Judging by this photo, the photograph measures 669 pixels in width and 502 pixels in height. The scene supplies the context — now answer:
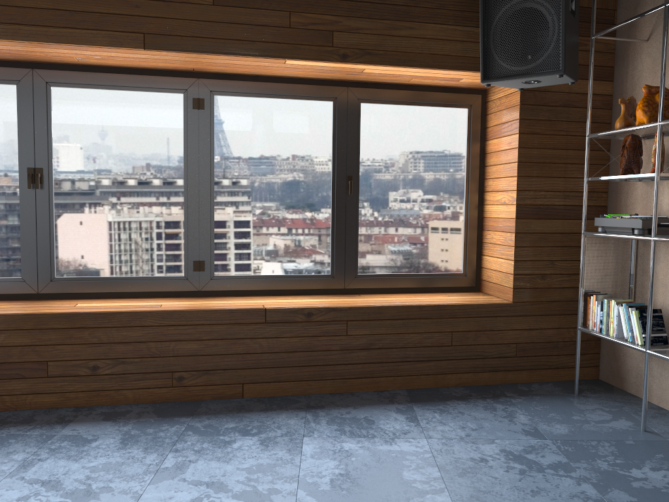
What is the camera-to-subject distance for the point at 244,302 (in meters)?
3.56

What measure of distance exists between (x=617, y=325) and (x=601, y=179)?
0.83 meters

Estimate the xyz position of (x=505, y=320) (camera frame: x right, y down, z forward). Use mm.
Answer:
(1095, 452, 3700)

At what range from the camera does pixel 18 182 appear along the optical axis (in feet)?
11.4

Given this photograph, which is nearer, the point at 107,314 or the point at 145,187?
the point at 107,314

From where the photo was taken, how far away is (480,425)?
9.88 feet

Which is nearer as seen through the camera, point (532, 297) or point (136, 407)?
point (136, 407)

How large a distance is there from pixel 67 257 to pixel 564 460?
2989 mm

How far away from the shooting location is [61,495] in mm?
2237

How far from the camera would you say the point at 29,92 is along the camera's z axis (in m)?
3.44

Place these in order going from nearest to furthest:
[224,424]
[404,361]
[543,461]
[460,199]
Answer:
1. [543,461]
2. [224,424]
3. [404,361]
4. [460,199]

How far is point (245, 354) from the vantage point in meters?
3.37

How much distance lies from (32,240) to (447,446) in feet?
8.76

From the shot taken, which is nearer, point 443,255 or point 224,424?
point 224,424

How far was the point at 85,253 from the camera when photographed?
3.59 meters

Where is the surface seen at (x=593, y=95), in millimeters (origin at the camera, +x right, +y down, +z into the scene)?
(1658, -985, 3708)

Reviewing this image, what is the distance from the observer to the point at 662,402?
3334 mm

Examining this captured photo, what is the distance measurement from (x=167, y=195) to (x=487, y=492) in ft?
8.27

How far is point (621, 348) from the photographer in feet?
12.0

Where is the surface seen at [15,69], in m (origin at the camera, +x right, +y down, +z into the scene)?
(-1.88, -1.06, 3.42)

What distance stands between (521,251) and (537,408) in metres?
0.97

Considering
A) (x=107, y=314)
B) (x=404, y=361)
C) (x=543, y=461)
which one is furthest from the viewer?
(x=404, y=361)

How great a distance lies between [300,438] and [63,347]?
4.63ft
